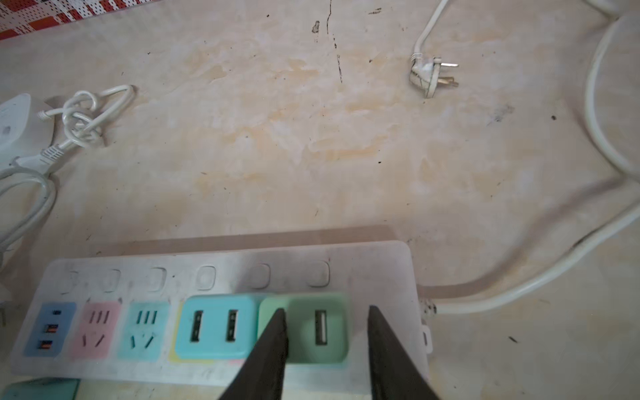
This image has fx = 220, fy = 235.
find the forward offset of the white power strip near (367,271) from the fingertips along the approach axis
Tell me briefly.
Still 0.046 m.

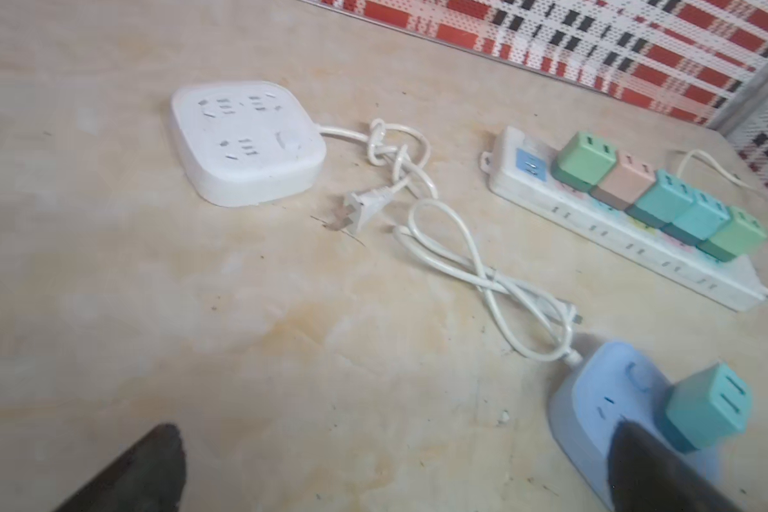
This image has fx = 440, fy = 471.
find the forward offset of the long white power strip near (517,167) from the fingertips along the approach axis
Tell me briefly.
Still 0.329 m.

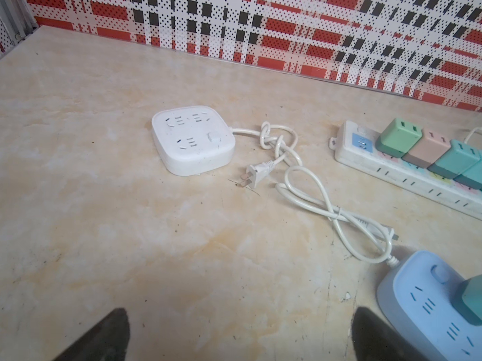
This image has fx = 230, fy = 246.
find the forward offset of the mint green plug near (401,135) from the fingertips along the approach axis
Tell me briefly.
Still 0.271 m.

